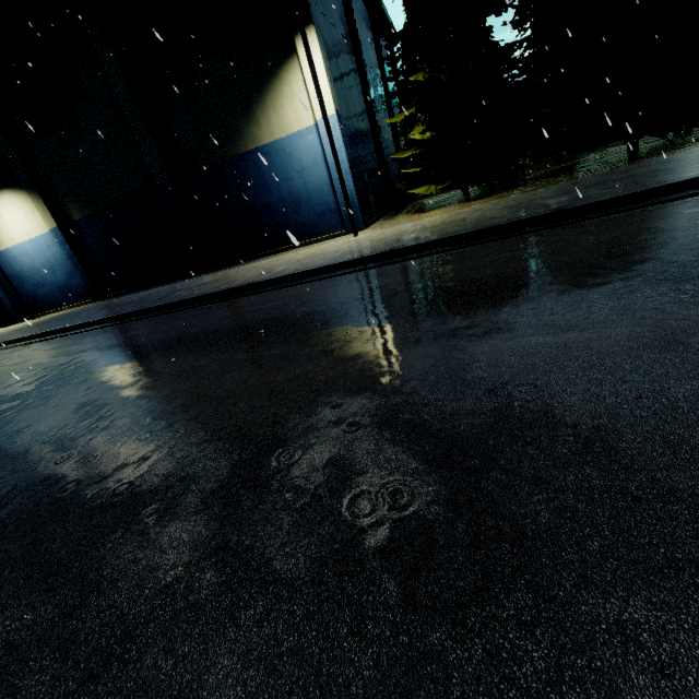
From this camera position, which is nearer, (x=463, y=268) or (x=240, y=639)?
(x=240, y=639)

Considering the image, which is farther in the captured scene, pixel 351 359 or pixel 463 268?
pixel 463 268

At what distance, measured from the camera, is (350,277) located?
872 cm

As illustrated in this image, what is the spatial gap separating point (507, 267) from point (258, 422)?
4837 millimetres

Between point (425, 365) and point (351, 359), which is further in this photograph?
point (351, 359)

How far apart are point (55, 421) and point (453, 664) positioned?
6.23m

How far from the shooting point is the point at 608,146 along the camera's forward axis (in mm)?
22375

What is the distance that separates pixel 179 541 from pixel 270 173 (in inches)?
761

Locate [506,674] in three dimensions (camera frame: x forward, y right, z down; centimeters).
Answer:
(134, 60, 125)

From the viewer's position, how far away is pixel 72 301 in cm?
2650

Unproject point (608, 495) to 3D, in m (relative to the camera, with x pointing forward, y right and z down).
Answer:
(1.86, 1.38, 0.78)

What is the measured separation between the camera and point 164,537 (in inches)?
97.8

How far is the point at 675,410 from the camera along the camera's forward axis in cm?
225

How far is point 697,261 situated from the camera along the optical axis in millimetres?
4109

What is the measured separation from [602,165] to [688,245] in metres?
12.9

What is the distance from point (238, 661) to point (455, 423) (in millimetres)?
1945

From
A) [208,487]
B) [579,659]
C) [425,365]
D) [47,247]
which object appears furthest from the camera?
[47,247]

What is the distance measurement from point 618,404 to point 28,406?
340 inches

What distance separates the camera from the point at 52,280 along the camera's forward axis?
85.3 feet

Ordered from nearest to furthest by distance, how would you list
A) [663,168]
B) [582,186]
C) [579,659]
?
[579,659] → [663,168] → [582,186]

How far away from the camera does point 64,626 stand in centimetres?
206

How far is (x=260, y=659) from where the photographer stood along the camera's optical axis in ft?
5.32

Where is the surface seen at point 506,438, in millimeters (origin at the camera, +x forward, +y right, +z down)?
(2434, 1091, 620)
